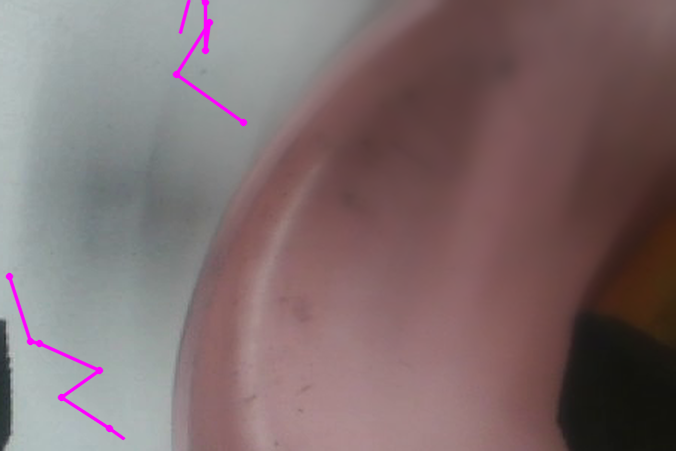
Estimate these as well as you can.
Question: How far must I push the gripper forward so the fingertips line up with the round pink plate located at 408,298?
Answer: About 3.0 cm

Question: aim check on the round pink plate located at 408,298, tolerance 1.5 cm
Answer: No

